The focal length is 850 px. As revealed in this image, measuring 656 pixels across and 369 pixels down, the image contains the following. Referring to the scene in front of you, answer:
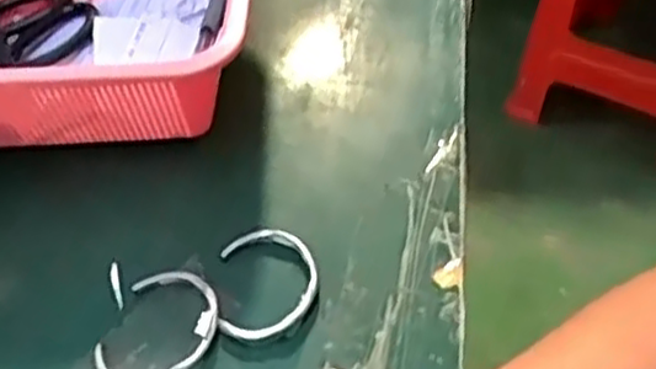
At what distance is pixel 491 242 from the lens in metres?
1.238

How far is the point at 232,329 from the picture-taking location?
0.420m

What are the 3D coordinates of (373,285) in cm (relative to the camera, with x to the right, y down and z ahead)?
(2.3, 5.2, 44.0)

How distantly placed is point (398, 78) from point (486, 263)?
0.703 m

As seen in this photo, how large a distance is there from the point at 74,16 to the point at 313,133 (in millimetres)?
203

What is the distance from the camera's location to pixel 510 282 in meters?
1.202

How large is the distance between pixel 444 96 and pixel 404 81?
33 millimetres

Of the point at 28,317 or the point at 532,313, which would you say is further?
the point at 532,313

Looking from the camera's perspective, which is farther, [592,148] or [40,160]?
[592,148]

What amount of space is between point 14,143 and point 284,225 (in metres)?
0.177

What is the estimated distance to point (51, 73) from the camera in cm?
44.4

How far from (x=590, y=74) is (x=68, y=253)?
1.091 meters

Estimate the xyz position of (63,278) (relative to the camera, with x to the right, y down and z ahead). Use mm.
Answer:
(-142, 50, 461)

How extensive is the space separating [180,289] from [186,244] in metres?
0.032

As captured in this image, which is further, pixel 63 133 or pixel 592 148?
pixel 592 148

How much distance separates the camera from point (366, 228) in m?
0.465

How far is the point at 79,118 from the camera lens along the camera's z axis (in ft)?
1.629

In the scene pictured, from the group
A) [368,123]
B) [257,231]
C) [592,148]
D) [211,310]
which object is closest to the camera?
[211,310]

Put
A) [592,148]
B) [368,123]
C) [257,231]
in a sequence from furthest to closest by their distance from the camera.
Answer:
[592,148] → [368,123] → [257,231]

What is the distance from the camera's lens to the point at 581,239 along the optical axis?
130.6 cm

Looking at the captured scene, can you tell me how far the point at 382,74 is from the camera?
55.0 cm

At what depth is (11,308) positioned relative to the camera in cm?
45.0

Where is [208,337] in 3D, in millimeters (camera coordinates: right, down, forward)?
(-57, 73, 414)
